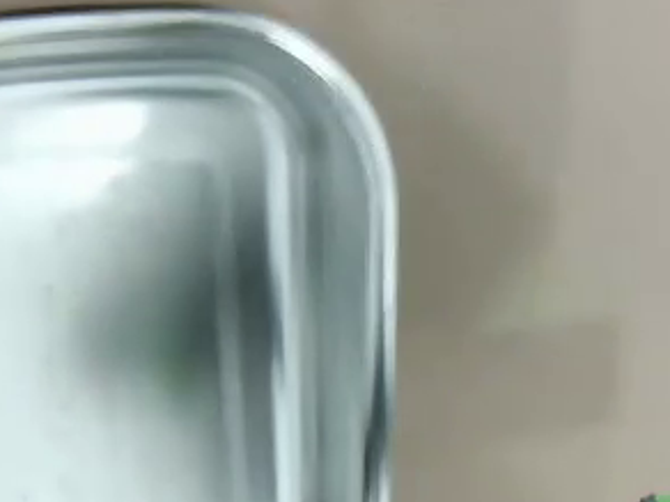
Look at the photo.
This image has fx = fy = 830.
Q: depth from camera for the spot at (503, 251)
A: Close to 0.185 m.
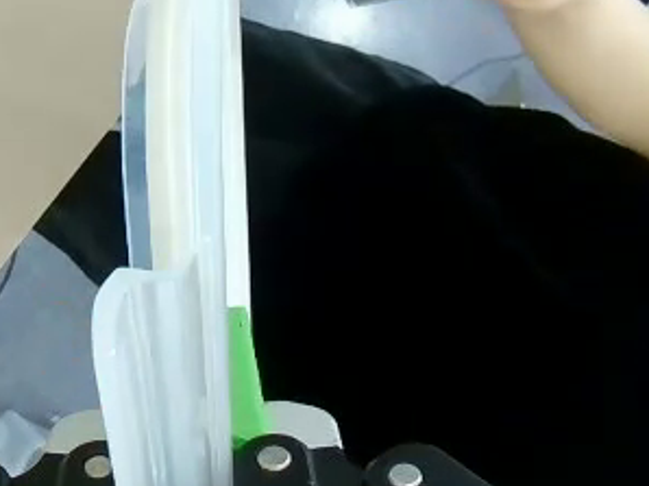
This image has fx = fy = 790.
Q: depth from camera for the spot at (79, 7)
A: Close to 0.508 m.
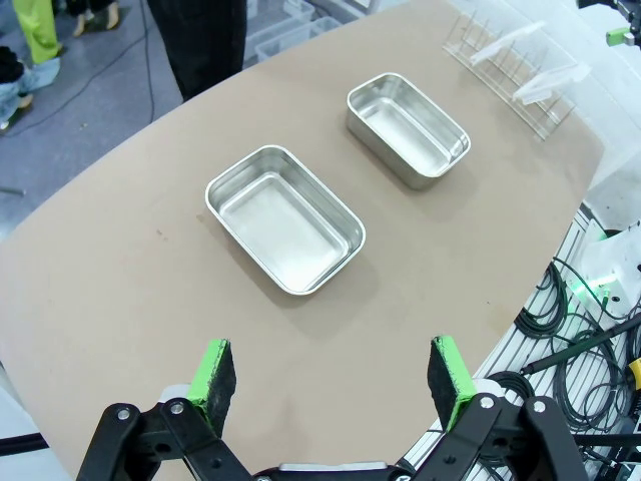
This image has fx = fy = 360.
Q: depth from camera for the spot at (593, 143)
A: Close to 0.664 m.
